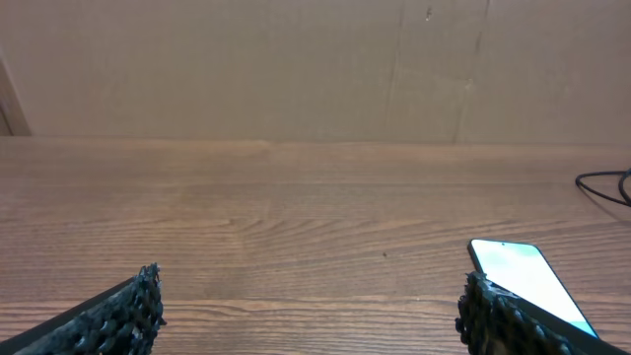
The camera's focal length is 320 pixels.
Q1. To center the gripper on the phone, go left or right?
A1. right

Q2. How much distance separates the camera from the phone?
A2. 0.332m

